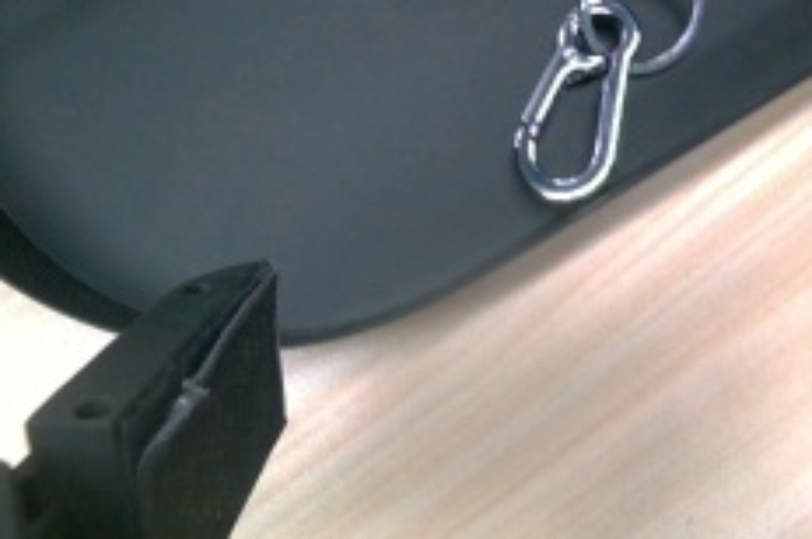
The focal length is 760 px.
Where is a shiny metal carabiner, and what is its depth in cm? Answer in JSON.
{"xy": [579, 64], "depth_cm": 17.7}
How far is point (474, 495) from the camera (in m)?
0.174
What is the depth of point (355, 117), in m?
0.176
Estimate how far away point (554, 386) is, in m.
0.177
